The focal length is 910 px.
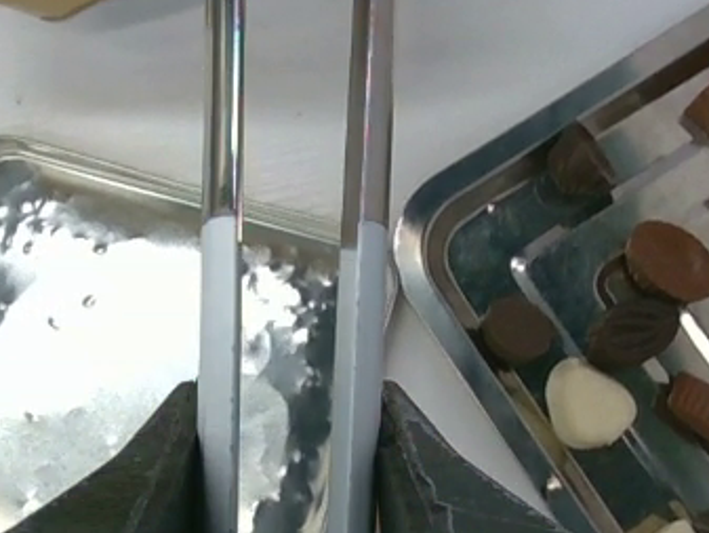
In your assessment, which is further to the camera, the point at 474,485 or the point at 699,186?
the point at 699,186

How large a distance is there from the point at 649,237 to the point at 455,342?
0.271 ft

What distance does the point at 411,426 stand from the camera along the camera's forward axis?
0.118m

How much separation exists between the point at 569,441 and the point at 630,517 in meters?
0.036

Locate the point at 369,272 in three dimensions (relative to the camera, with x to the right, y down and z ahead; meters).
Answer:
(0.002, 0.001, 0.117)

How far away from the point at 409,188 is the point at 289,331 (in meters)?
0.075

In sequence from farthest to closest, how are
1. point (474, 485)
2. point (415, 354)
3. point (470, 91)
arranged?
point (470, 91)
point (415, 354)
point (474, 485)

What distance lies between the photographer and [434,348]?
0.354m

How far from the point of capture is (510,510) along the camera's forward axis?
93mm

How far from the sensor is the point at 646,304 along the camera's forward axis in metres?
0.343

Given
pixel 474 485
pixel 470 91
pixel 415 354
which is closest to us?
pixel 474 485

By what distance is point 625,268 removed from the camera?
0.361 metres

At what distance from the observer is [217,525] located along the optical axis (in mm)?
112

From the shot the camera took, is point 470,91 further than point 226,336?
Yes

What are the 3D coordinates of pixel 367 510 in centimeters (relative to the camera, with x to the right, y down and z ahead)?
(0.1, 3.1, 11.3)

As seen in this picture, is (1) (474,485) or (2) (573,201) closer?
(1) (474,485)

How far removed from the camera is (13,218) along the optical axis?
363 mm

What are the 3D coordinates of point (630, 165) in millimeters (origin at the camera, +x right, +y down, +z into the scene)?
(109, -40, 370)

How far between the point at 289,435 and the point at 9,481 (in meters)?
0.110

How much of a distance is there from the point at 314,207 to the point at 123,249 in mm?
78

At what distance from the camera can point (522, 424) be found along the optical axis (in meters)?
0.338

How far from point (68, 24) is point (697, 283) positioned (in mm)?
273

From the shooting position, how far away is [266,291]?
0.356 meters
